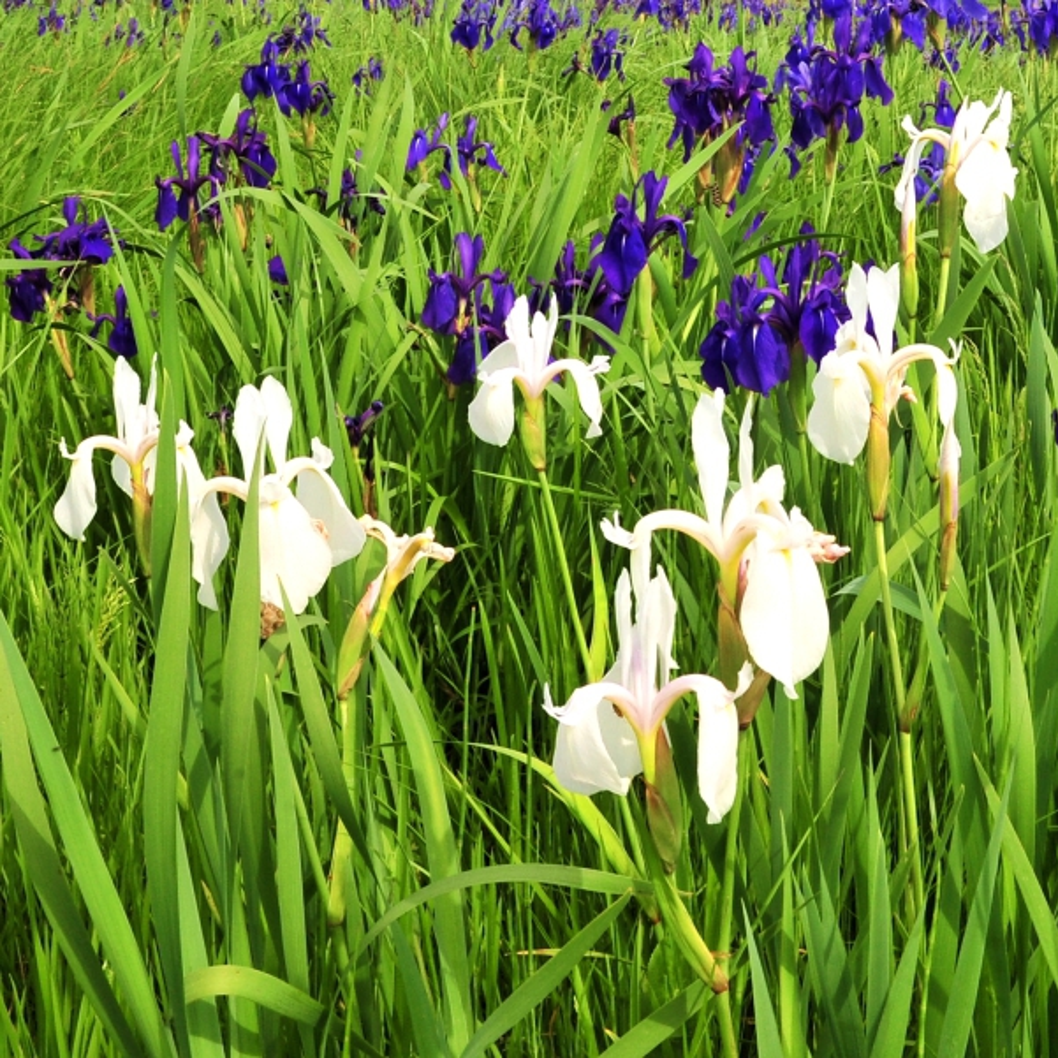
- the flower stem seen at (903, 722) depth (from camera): 0.971m
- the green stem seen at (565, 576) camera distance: 1.079m
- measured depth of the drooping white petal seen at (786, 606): 0.777m
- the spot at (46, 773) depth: 0.834m
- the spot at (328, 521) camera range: 0.930m
